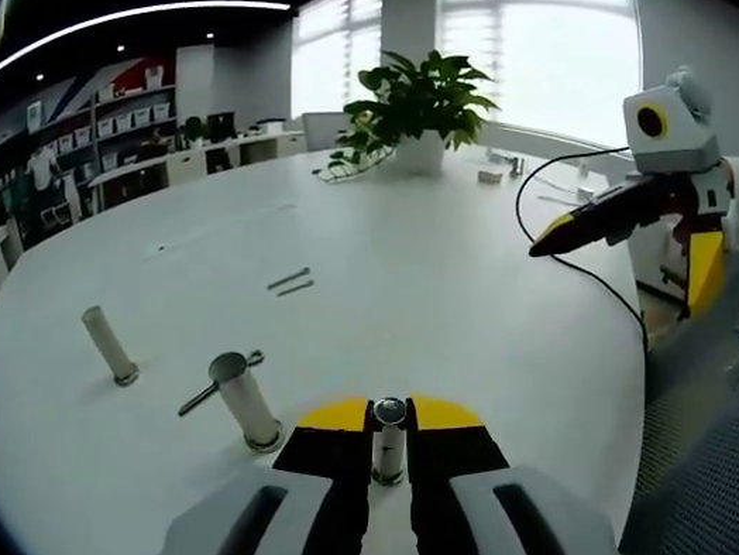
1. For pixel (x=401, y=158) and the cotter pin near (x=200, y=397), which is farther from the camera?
pixel (x=401, y=158)
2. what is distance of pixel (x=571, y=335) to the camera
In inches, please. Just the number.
8.7
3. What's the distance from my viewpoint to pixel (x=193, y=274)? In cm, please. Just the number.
31.7
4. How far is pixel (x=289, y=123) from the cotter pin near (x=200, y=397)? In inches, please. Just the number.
169.5
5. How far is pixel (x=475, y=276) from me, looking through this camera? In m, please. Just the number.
0.312
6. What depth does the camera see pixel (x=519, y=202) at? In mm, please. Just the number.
578
